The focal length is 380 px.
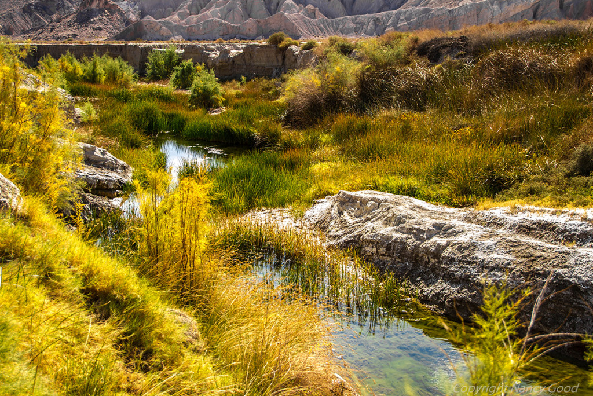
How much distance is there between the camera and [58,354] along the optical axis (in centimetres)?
183

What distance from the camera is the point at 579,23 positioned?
38.7 feet

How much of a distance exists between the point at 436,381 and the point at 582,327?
136 cm

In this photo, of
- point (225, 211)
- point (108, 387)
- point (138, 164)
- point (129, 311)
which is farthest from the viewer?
point (138, 164)

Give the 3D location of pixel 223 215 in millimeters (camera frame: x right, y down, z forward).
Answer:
(-1139, 266, 5891)

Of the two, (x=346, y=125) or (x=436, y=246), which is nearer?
(x=436, y=246)

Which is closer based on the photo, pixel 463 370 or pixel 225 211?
pixel 463 370

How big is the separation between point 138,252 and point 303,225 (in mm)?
2824

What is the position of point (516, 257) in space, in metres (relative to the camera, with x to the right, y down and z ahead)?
(2.07, 0.56, 3.57)

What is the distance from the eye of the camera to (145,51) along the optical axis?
36.7 metres

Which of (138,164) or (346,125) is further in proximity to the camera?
(346,125)

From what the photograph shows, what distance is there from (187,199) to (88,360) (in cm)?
157

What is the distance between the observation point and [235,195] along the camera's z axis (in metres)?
6.71

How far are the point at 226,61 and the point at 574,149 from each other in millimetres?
28605

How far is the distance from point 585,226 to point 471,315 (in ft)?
4.33

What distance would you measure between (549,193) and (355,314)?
2914 mm

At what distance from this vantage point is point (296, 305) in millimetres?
3336

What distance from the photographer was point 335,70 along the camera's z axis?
41.0 ft

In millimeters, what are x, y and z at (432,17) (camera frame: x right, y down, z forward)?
(19630, -26048, 54531)

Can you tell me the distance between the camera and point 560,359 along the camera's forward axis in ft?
9.86

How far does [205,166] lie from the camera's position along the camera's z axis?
7723 millimetres

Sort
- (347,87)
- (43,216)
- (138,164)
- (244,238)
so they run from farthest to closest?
1. (347,87)
2. (138,164)
3. (244,238)
4. (43,216)

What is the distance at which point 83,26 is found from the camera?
71.9 m
